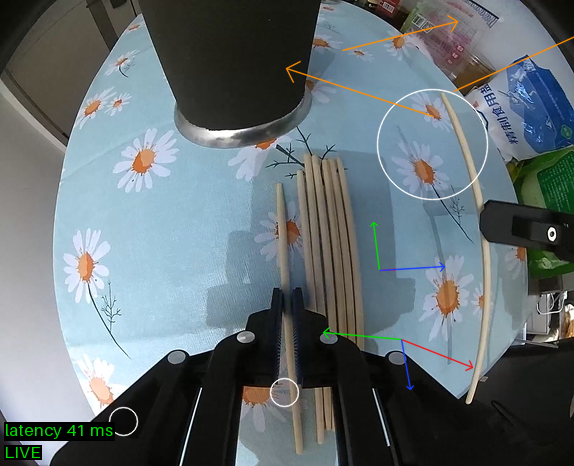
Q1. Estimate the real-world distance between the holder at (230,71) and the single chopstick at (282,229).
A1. 0.100 meters

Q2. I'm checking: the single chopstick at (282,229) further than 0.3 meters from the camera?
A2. no

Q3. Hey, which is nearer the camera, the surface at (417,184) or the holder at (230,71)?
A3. the holder at (230,71)

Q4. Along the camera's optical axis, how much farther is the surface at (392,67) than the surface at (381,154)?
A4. 0.033 meters

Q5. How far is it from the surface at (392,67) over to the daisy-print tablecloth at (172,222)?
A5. 0.295 meters

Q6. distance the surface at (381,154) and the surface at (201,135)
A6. 0.140 meters

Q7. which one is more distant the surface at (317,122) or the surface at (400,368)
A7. the surface at (317,122)

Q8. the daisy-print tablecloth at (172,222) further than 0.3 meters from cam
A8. no

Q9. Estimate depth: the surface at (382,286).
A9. 0.135 meters

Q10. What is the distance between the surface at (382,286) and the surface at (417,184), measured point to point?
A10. 0.089 meters

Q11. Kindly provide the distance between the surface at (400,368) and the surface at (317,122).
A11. 0.170 meters

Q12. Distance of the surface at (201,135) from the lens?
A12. 0.142 meters

